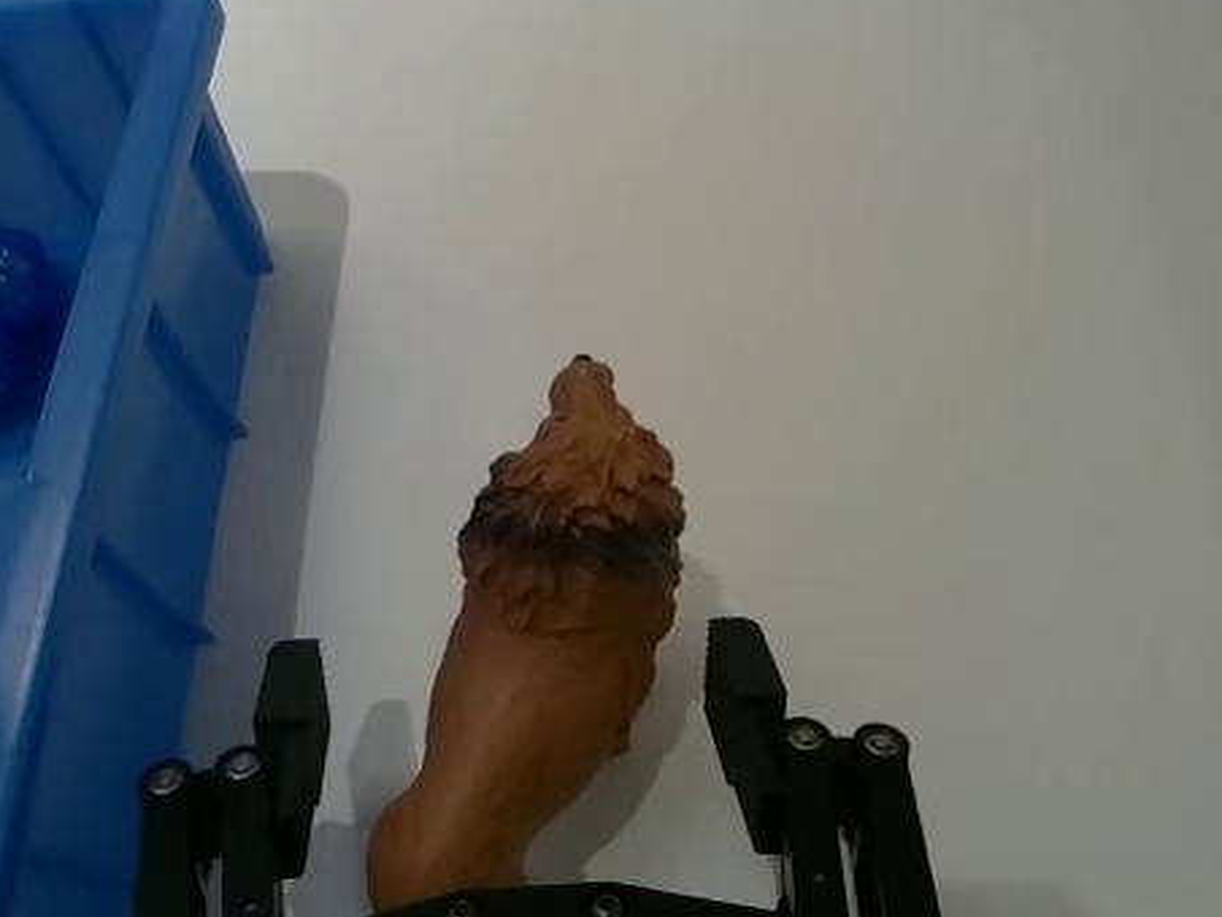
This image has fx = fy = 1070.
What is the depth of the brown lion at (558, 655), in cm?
16.0
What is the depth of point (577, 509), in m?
0.148
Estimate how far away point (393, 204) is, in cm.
27.1
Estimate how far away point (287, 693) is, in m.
0.156
